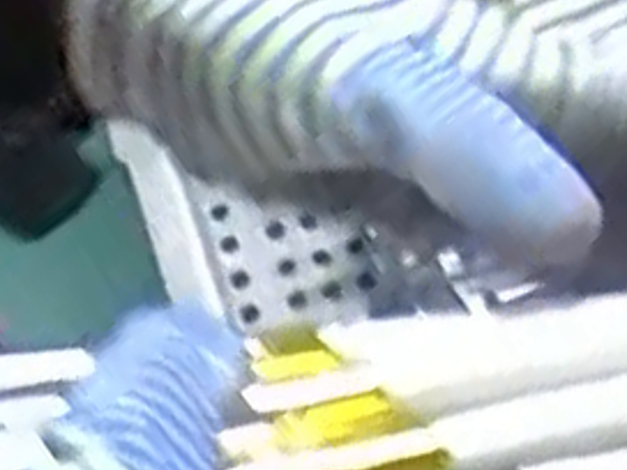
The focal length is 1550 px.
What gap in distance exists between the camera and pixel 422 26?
0.327m

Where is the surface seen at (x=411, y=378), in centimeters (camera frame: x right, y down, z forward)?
(1.9, 2.7, 29.3)

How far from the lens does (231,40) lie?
12.88 inches

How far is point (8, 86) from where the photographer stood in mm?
381

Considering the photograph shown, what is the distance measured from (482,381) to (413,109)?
5.7 centimetres

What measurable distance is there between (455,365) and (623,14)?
0.637m

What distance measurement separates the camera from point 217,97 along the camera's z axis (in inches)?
13.01

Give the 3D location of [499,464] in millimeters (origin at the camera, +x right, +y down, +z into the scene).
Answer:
(34, 42, 282)

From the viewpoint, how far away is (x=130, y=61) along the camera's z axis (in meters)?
0.356

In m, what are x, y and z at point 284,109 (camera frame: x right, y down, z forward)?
(-0.006, -0.026, 0.319)

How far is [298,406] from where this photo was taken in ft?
0.939

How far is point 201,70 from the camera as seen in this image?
332 mm

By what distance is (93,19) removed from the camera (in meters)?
0.361

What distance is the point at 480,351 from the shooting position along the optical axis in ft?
0.984
